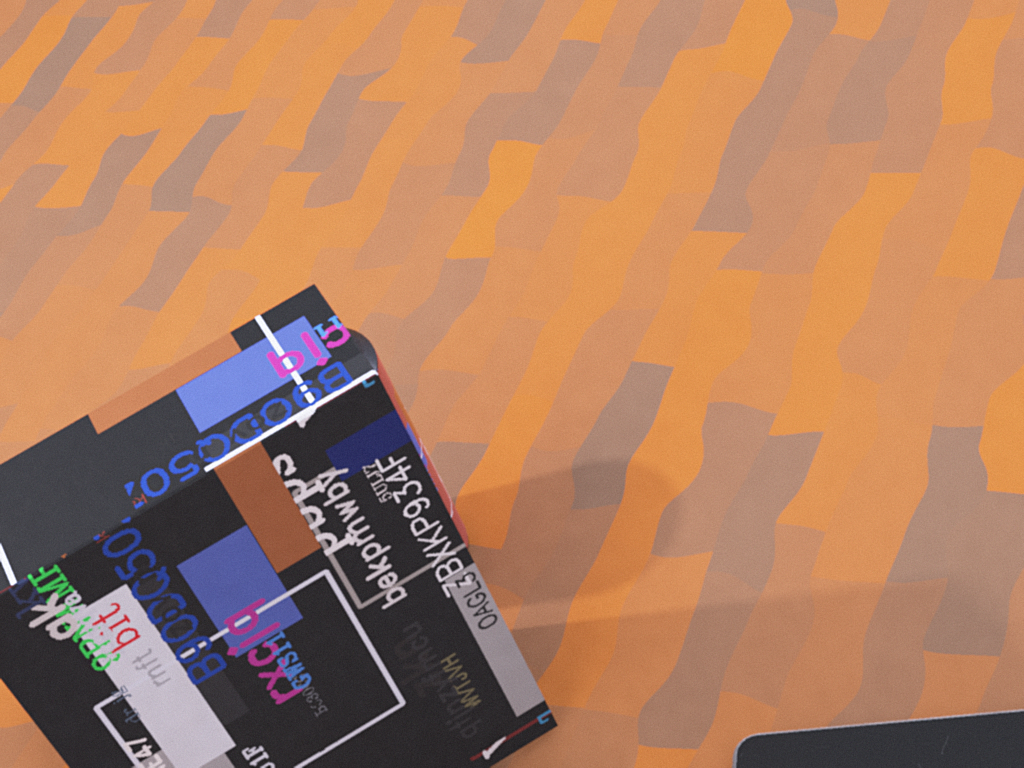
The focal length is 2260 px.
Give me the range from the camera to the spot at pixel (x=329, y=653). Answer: Approx. 0.833 m.
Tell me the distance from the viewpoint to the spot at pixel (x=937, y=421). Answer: Approx. 0.958 m.
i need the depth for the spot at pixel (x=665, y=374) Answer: Approx. 1.031 m.
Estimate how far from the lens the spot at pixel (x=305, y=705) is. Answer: Approx. 0.842 m.
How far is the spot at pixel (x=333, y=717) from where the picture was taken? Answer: Approx. 0.852 m.
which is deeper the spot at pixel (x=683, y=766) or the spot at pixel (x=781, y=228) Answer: The spot at pixel (x=781, y=228).
